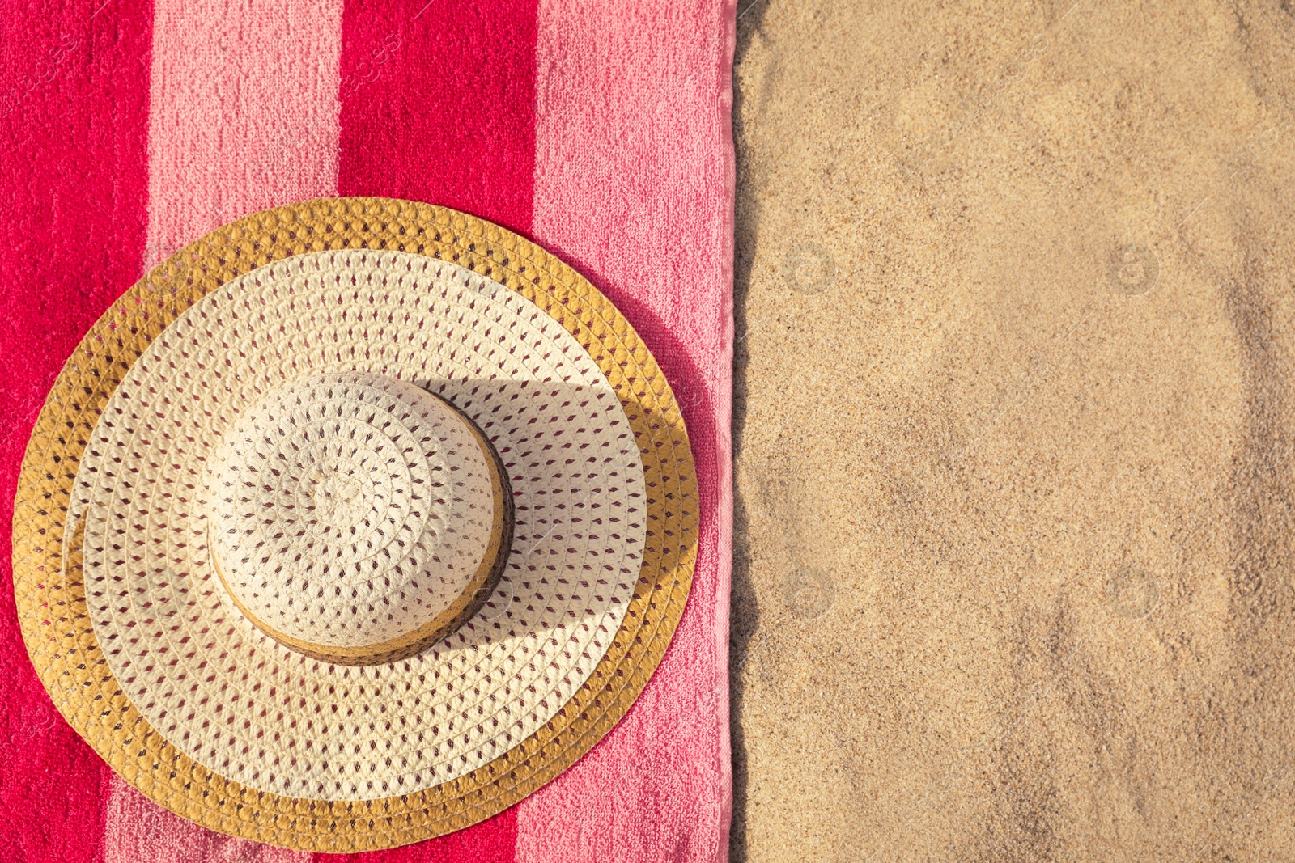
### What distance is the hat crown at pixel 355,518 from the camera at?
64.1 centimetres.

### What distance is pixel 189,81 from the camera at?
81.7 centimetres.

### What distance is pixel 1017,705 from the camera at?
76.7 centimetres.

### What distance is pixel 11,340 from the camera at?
80.0 centimetres.

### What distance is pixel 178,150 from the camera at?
81.4 centimetres.

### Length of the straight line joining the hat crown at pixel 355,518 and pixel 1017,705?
45.6 centimetres.

